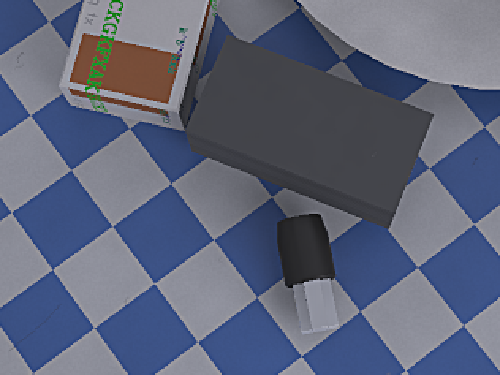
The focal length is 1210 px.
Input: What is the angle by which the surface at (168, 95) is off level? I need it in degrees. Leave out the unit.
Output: 0
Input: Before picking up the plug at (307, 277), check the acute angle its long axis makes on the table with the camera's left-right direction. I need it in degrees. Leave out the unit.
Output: 80
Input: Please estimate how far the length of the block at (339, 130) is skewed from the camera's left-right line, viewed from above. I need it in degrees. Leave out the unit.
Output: 23
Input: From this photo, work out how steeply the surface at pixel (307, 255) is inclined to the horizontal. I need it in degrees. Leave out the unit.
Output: 1
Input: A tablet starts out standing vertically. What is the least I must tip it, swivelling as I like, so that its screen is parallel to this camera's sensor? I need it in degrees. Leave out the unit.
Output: 77
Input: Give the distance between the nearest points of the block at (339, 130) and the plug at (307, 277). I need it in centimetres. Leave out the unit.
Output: 0.5
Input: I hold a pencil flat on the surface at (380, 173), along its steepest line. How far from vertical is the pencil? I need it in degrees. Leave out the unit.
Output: 90
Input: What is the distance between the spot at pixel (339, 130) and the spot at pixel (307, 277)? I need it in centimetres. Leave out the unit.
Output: 4.6
